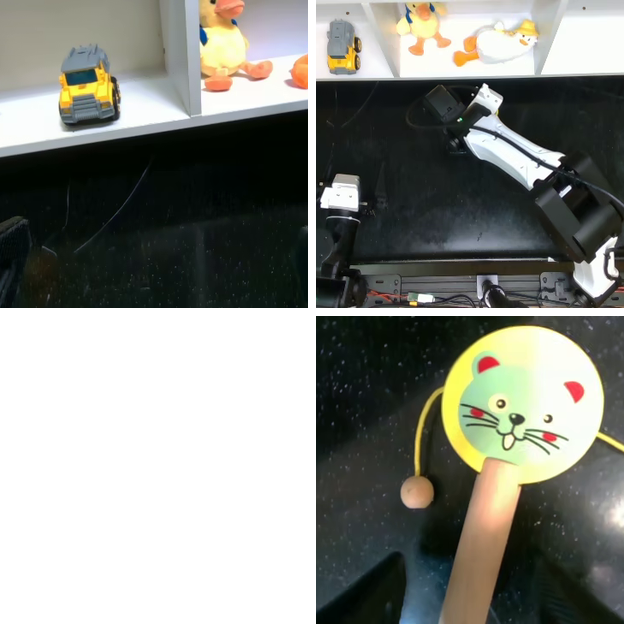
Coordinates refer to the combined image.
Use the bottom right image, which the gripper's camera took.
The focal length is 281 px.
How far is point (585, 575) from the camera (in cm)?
9.7
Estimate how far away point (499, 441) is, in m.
0.085
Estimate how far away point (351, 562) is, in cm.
11.2
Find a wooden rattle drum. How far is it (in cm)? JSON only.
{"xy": [521, 397], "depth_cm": 8.3}
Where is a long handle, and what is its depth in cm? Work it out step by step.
Location: (479, 547)
Opposite edges: (460, 539), (503, 550)
Apparent size = √((503 - 460)² + (550 - 539)²) = 44 px
Physical size ≈ 1.4 cm
Distance from the camera = focal length · physical size / apparent size = 281 · 1.4 / 44 = 8.9 cm
